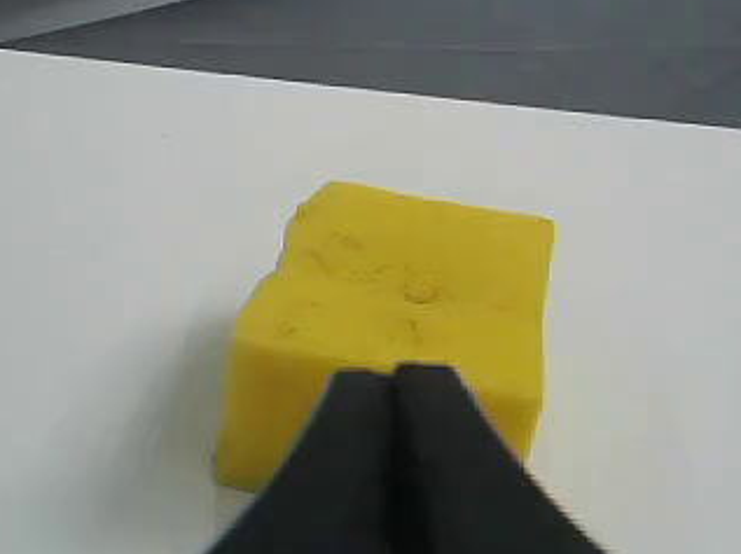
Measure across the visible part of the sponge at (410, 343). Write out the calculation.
True size ≈ 10.0 cm
Edge pixels: (233, 331), (541, 352)
Size in pixels = √((541 - 233)² + (352 - 331)²) = 309 px
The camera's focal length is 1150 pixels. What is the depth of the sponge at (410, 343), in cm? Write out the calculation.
Depth = focal length × true size / size in pixels = 1150 × 10.0 / 309 = 37.2 cm
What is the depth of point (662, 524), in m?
0.394
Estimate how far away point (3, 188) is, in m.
0.539
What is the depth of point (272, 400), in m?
0.365
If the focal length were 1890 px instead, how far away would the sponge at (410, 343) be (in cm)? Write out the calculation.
Depth = focal length × true size / size in pixels = 1890 × 10.0 / 309 = 61.2 cm
